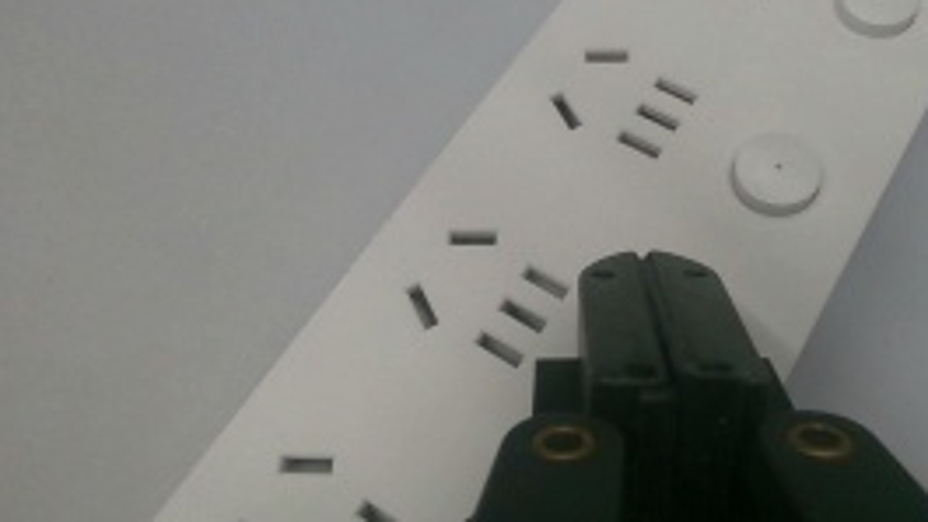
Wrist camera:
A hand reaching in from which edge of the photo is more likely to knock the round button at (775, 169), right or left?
right

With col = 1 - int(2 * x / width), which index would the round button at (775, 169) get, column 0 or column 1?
column 0

